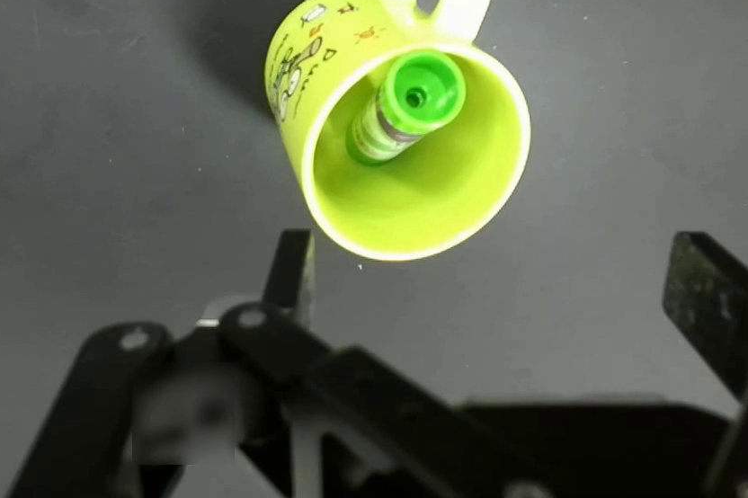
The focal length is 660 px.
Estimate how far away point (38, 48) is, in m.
0.271
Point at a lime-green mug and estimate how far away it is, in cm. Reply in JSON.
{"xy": [397, 208], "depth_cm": 27.7}
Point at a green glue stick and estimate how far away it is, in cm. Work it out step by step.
Pixel: (417, 101)
Opposite edges: (384, 80), (421, 137)
Size in the image = sqrt((421 - 384)^2 + (137 - 80)^2) = 68 px
Real size: about 2.3 cm
Depth = focal length * real size / size in the image = 660 * 2.3 / 68 = 22.3 cm
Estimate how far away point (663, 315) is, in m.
0.471
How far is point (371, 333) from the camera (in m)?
0.398
